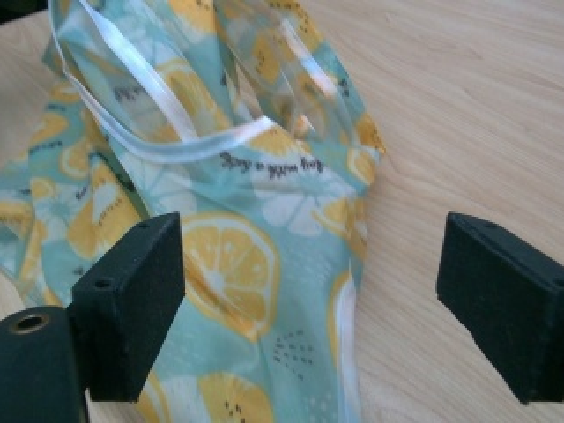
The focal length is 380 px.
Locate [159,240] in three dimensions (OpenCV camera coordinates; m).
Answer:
(-0.027, 0.007, 0.086)

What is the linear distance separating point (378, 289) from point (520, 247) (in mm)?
121

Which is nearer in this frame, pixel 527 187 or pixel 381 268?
pixel 381 268

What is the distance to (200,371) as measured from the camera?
15.8 centimetres

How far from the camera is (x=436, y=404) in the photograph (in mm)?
160

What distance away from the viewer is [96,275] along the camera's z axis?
0.070 meters

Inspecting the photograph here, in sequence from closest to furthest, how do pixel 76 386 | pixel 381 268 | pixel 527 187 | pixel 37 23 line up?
pixel 76 386 → pixel 381 268 → pixel 527 187 → pixel 37 23

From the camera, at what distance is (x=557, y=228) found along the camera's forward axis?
0.212 metres

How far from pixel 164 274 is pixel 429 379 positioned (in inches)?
5.24

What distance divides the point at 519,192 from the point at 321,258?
0.142 meters

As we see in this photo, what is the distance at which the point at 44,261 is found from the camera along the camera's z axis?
0.197 meters

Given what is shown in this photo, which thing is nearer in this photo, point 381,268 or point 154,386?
point 154,386

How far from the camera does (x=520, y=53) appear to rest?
32.6 centimetres

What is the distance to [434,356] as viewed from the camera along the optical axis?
0.172m

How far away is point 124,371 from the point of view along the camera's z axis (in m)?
0.068

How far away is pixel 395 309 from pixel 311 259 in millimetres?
53

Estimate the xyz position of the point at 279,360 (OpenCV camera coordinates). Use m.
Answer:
(-0.001, 0.063, 0.161)
